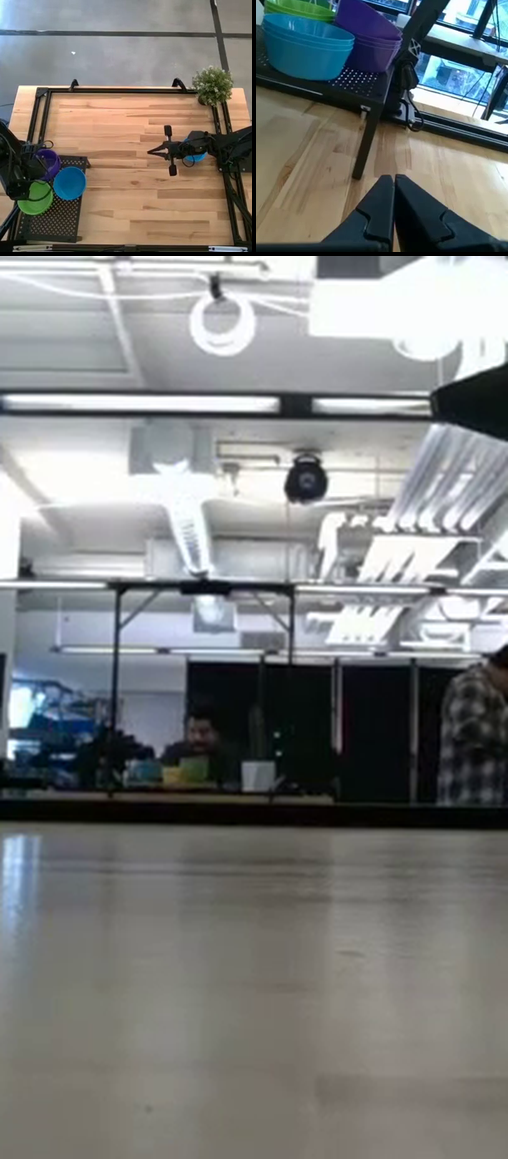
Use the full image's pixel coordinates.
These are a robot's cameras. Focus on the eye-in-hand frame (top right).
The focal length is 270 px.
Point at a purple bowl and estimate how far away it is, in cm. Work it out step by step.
Position in the image: (367, 19)
Opposite edges: (337, 6), (394, 37)
Span in pixels = √((394 − 337)² + (37 − 6)²) = 65 px
Physical span ≈ 9.9 cm
Distance from the camera = focal length × physical span ÷ span in pixels = 270 × 9.9 ÷ 65 = 41.1 cm
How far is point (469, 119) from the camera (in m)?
0.754
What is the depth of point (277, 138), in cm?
46.1
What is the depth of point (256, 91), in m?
0.591
